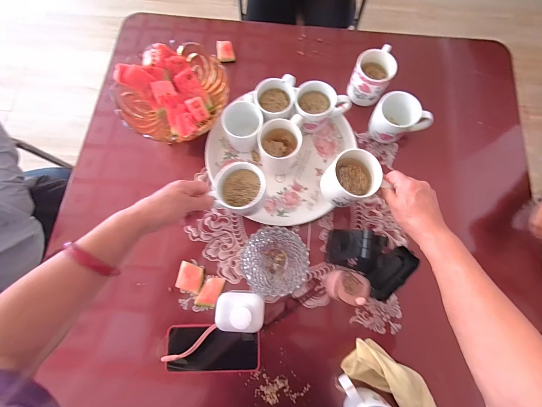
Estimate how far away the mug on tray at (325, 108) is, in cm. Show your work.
Endpoints: (299, 126), (347, 96)
Physical span ≈ 12.0 cm
Apparent span = √((347 − 299)² + (126 − 96)²) = 57 px
Focal length ≈ 260 px
Depth = focal length × physical span ÷ apparent span = 260 × 12.0 ÷ 57 = 54.7 cm
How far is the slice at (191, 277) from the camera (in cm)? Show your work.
Endpoints: (194, 264), (186, 292)
Physical span ≈ 5.7 cm
Apparent span = √((194 − 186)² + (292 − 264)²) = 29 px
Depth = focal length × physical span ÷ apparent span = 260 × 5.7 ÷ 29 = 51.1 cm
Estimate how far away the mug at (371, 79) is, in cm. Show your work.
Endpoints: (390, 45), (352, 103)
Physical span ≈ 15.1 cm
Apparent span = √((390 − 352)² + (103 − 45)²) = 69 px
Depth = focal length × physical span ÷ apparent span = 260 × 15.1 ÷ 69 = 56.9 cm
